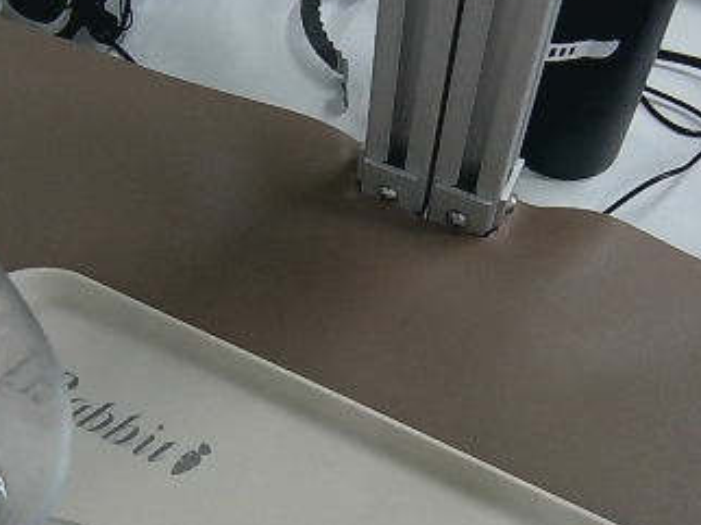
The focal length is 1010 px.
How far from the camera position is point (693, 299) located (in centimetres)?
42.9

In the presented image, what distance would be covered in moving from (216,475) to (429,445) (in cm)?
8.1

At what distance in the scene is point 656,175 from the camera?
1.910 ft

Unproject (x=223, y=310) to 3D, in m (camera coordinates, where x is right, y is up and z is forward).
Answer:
(-0.053, -0.020, 0.417)

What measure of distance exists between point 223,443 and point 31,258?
12.2 cm

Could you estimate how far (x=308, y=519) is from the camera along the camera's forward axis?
1.194ft

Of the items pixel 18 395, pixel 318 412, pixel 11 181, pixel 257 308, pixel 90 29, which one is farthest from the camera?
pixel 90 29

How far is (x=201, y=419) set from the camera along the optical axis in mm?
386

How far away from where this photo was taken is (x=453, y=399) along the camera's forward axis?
0.397 meters

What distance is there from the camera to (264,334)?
1.347 ft

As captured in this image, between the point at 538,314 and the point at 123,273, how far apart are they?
0.176 m

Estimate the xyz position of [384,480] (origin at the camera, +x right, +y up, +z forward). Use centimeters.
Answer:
(1.3, -8.2, 37.4)

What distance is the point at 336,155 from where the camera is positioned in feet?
1.521

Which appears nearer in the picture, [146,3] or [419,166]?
[419,166]

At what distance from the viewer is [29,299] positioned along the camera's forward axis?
412 millimetres

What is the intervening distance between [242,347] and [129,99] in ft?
0.491

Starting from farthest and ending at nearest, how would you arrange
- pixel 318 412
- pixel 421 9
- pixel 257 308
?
pixel 257 308, pixel 318 412, pixel 421 9

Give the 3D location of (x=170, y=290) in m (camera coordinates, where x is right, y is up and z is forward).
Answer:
(-0.075, -0.012, 0.421)

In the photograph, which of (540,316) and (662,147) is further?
(662,147)

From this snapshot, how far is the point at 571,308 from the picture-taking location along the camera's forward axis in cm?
42.3

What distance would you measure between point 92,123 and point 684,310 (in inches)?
11.03

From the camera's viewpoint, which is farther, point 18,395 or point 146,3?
point 146,3

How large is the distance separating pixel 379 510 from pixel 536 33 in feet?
0.589
